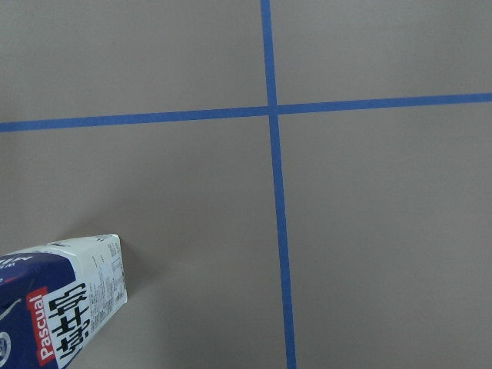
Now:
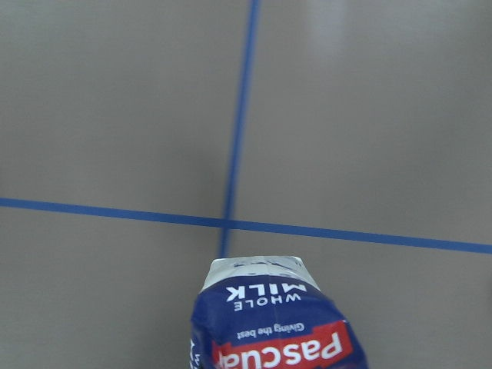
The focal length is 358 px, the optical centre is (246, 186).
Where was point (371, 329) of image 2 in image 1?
out of view
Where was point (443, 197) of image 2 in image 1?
out of view
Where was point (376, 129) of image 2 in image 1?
out of view
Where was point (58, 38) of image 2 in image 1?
out of view
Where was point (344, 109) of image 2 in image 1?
out of view
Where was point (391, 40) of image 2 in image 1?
out of view
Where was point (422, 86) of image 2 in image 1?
out of view
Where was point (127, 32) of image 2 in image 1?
out of view
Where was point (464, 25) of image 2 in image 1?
out of view
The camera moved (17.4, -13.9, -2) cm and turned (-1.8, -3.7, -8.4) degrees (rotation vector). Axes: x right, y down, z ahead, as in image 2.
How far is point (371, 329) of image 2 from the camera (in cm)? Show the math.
Same point in image 1: out of view, so can't triangulate
Depth by eye ≈ 39.5 cm
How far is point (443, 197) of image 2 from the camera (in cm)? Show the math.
Same point in image 1: out of view, so can't triangulate
Depth by eye ≈ 39.0 cm
